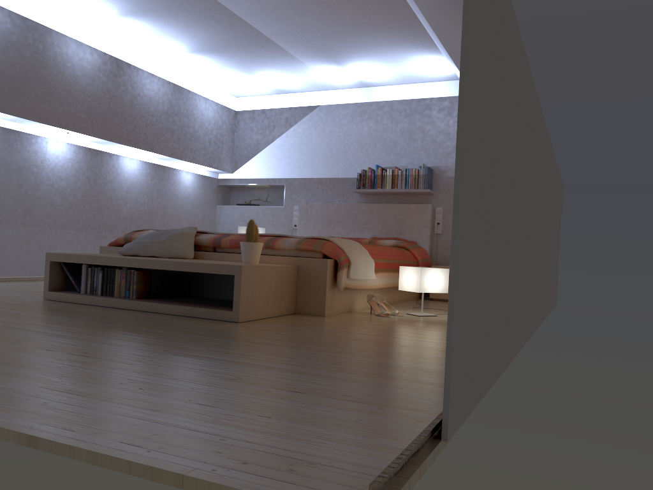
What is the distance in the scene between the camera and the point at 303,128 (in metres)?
7.04

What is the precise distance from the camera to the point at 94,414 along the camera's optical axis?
4.25 ft

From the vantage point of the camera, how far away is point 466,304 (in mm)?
1354

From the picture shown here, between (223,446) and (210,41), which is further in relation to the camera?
(210,41)

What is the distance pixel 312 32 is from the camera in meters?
5.11

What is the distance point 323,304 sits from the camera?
11.5 feet

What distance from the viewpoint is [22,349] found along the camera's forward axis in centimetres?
199

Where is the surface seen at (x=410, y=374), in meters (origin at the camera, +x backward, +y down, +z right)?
(-1.91, 0.44, 0.29)

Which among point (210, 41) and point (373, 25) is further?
point (210, 41)

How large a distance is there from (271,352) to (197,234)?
2143 mm

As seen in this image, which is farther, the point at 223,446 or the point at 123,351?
the point at 123,351

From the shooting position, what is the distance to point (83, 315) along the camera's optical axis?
298 cm

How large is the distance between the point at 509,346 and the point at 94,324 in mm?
1880

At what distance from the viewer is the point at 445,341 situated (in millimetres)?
2742

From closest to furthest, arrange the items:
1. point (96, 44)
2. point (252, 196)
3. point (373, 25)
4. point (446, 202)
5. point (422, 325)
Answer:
point (422, 325) → point (373, 25) → point (96, 44) → point (446, 202) → point (252, 196)

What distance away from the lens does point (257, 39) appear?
5.37m

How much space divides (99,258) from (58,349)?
150 centimetres

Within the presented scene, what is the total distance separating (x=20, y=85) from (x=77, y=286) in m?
2.09

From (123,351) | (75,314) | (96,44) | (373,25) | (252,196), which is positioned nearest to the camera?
(123,351)

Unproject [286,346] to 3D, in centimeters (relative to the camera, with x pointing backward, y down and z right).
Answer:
(-236, 42, -17)

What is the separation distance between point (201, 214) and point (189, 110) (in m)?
1.34

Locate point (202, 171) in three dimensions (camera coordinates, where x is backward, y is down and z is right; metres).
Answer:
(-7.23, -0.94, -1.59)

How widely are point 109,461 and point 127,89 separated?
531cm
